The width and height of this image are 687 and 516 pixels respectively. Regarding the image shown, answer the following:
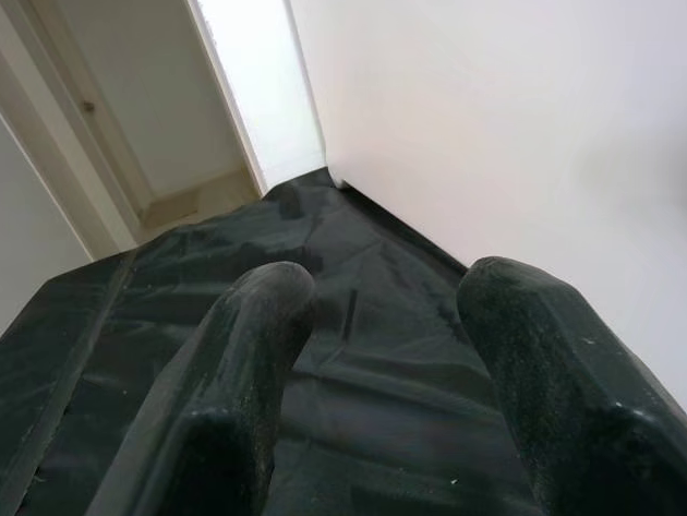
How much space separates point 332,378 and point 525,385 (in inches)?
7.19

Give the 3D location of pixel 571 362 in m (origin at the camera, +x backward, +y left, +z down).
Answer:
(-0.061, -0.032, 0.014)

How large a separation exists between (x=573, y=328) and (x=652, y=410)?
1.4 cm

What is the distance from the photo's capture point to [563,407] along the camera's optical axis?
62 mm

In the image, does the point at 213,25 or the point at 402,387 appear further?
the point at 213,25

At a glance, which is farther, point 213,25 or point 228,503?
point 213,25

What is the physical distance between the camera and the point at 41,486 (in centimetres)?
24.4

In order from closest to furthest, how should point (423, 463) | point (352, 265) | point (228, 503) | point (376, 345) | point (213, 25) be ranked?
point (228, 503) < point (423, 463) < point (376, 345) < point (352, 265) < point (213, 25)

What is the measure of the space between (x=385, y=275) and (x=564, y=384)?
0.871 feet

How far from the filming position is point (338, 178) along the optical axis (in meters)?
0.532

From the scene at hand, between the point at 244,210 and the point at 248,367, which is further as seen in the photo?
the point at 244,210

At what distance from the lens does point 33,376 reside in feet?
1.164

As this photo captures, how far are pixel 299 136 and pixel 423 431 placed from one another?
430 millimetres

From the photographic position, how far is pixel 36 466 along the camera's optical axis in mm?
260

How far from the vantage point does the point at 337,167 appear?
1.727 ft

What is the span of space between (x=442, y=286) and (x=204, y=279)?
0.722 feet

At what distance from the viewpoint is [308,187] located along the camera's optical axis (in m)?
0.528

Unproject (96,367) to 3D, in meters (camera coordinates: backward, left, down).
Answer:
(-0.335, 0.185, 0.082)

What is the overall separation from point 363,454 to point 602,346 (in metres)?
0.157

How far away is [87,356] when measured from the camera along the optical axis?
1.157 ft

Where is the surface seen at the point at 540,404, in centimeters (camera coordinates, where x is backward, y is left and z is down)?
(-6.7, -3.0, 2.2)

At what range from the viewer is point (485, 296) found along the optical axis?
0.087 metres

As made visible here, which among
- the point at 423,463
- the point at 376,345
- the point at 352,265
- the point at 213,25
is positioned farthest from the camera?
the point at 213,25
